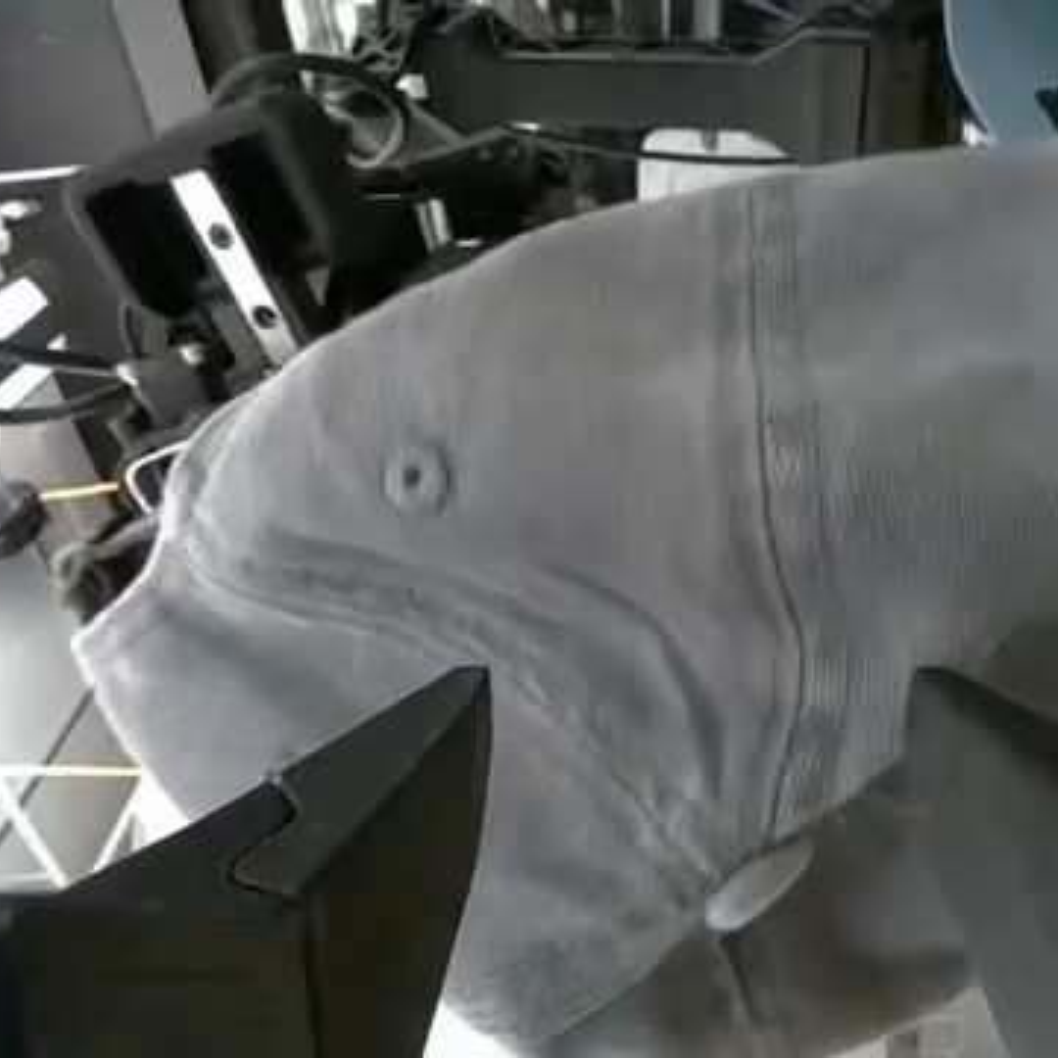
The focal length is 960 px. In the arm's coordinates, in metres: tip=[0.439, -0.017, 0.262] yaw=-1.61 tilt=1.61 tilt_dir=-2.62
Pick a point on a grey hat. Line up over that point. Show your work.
Grey hat: pixel (830, 427)
Spot straight below the gripper: (708, 704)
Offset right in the picture: about -0.019 m (as if seen from straight overhead; perspective puts the point's pixel right of the landing spot)
Offset up in the picture: about -0.025 m (as if seen from straight overhead; perspective puts the point's pixel above the landing spot)
Picture right, in the arm's axes = (cos(yaw), sin(yaw)) = (cos(-1.61), sin(-1.61)) = (-0.039, -0.999)
Picture up, in the arm's axes = (-sin(yaw), cos(yaw)) = (0.999, -0.039)
Move = offset right * picture right + offset up * picture up = -0.019 * (-0.039, -0.999) + (-0.025) * (0.999, -0.039) = (-0.024, 0.020) m
Target = tip + move = (0.439, -0.017) + (-0.024, 0.020) = (0.415, 0.003) m
Length of the move = sqrt((-0.024)^2 + 0.020^2) = 0.031 m
Already lined up (within 0.02 m)? 0.031 >= 0.02, so no
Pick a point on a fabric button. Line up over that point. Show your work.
Fabric button: pixel (765, 880)
Spot straight below the gripper: (708, 704)
Offset right in the picture: about 0.019 m
Offset up in the picture: about 0.014 m (as if seen from straight overhead; perspective puts the point's pixel below the landing spot)
Picture right, in the arm's axes = (cos(yaw), sin(yaw)) = (cos(-1.61), sin(-1.61)) = (-0.039, -0.999)
Picture up, in the arm's axes = (-sin(yaw), cos(yaw)) = (0.999, -0.039)
Move = offset right * picture right + offset up * picture up = 0.019 * (-0.039, -0.999) + 0.014 * (0.999, -0.039) = (0.013, -0.020) m
Target = tip + move = (0.439, -0.017) + (0.013, -0.020) = (0.452, -0.037) m
Length of the move = sqrt(0.013^2 + (-0.020)^2) = 0.024 m
Already lined up (within 0.02 m)? 0.024 >= 0.02, so no
